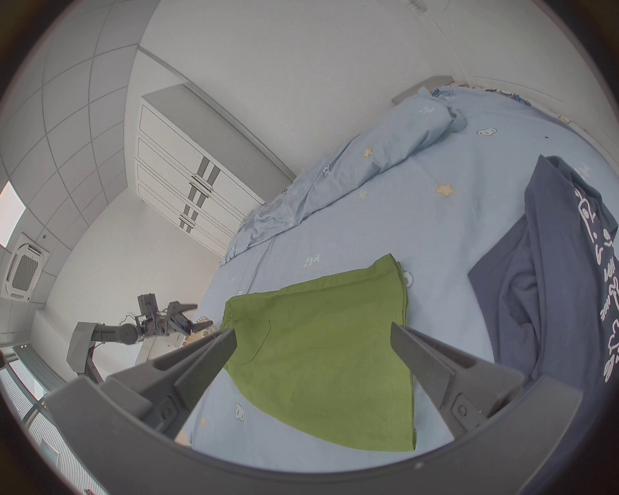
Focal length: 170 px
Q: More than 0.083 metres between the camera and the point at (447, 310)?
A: yes
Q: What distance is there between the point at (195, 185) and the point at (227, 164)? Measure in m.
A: 0.48 metres
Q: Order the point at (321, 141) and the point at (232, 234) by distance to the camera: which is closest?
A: the point at (321, 141)
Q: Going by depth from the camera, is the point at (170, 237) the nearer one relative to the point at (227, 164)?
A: no
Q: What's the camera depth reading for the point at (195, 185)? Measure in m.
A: 1.37 metres
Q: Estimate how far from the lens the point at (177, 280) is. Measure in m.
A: 2.37 metres
